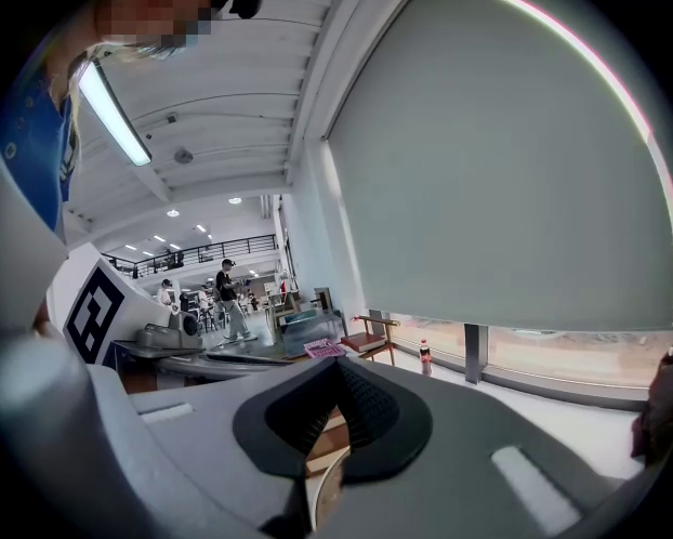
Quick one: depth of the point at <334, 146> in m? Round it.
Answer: 1.4 metres
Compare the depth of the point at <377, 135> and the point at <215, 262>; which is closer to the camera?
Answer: the point at <377, 135>
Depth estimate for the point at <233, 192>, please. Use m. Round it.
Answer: 2.1 metres
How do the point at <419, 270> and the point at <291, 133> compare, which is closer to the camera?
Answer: the point at <419, 270>
